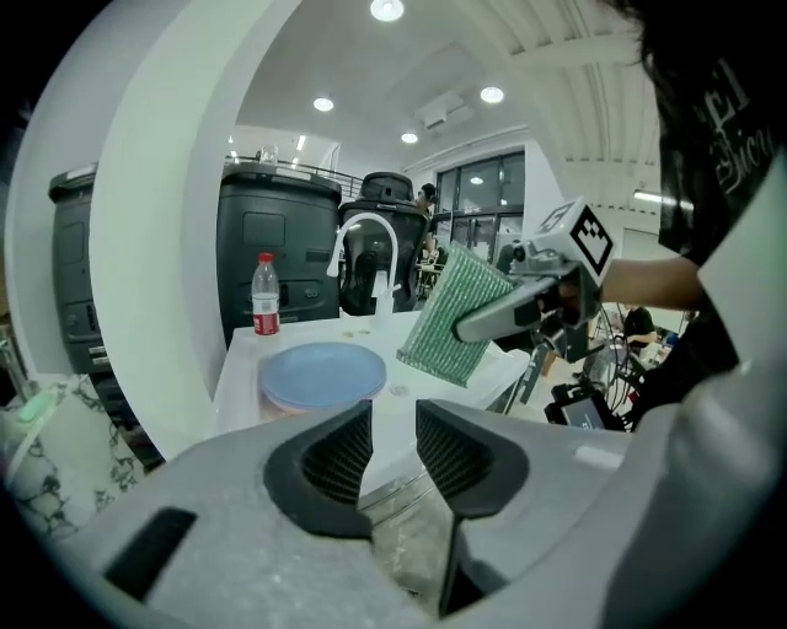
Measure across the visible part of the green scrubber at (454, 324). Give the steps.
Physical size: about 12.1 cm
Opposite edges: (430, 374), (485, 262)
Apparent size = sqrt((485 - 430)^2 + (374 - 262)^2) = 125 px
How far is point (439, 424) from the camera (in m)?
0.081
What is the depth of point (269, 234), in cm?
59.6
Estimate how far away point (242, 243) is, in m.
0.545
